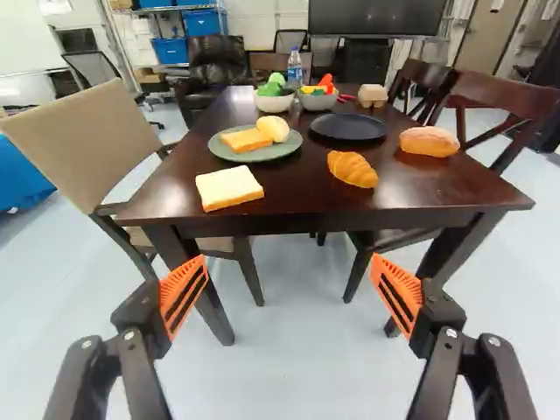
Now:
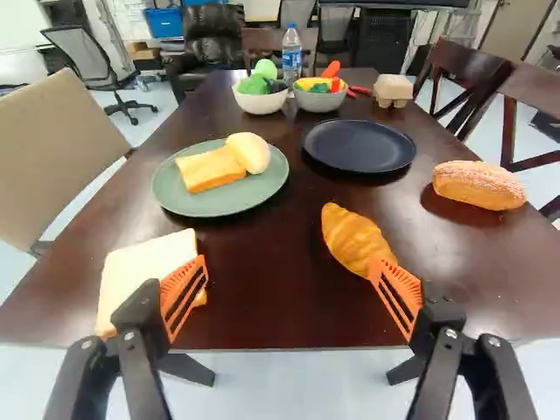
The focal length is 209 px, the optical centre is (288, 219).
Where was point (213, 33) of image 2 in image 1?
[216, 60]
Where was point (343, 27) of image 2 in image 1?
[330, 55]
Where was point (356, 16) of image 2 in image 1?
[341, 45]
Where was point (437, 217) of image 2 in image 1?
[403, 164]
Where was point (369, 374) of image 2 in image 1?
[369, 329]
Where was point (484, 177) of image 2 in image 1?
[430, 133]
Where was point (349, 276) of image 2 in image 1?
[347, 186]
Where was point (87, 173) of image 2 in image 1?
[136, 158]
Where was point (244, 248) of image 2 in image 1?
[279, 177]
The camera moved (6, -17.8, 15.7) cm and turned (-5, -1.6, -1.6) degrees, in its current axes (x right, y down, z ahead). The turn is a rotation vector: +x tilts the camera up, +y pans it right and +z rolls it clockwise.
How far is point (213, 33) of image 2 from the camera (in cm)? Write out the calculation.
Match in image 1: (216, 60)
Lens distortion: small
With the camera's turn undone = (216, 60) rotated by (5, 1.6, 1.6) degrees = (222, 29)
Disparity in x = 222 - 213 = 9 px, too small to triangulate
Estimated depth ≈ 235.3 cm
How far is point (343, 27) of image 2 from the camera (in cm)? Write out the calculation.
Match in image 1: (330, 55)
Lens distortion: small
With the camera's turn undone = (330, 55) rotated by (5, 1.6, 1.6) degrees = (345, 23)
Disparity in y = 23 - 27 = -4 px, too small to triangulate
Estimated depth ≈ 291.8 cm
